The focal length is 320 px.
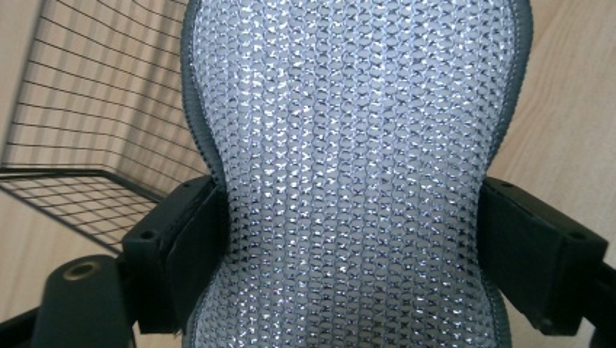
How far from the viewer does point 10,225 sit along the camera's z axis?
11.92 inches

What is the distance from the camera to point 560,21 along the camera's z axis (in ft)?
0.566

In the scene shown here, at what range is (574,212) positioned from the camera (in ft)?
0.561

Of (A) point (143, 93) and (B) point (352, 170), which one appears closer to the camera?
(B) point (352, 170)

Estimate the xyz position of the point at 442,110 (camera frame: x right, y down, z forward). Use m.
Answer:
(0.031, -0.015, 0.073)

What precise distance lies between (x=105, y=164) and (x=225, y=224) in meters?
0.235

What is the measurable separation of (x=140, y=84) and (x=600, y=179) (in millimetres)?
314

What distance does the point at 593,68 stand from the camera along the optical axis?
16.8 centimetres

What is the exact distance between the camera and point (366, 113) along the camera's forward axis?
7.3 cm

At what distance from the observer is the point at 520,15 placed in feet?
0.242

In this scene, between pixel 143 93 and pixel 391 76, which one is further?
pixel 143 93

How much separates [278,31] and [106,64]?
0.841 feet

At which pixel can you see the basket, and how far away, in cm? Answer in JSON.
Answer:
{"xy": [89, 131], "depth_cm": 26.8}

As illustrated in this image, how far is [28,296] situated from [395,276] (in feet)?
1.223

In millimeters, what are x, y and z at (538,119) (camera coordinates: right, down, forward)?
(129, -31, 176)

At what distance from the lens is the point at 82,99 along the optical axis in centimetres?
27.1

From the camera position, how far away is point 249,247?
0.080 m
